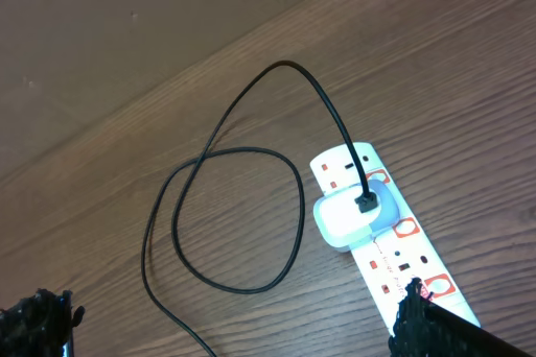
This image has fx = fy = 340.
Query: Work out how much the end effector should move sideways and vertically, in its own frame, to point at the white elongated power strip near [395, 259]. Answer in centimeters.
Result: right 13.9 centimeters / down 11.0 centimeters
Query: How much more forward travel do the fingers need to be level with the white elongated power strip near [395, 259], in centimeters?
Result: 17.2 centimeters
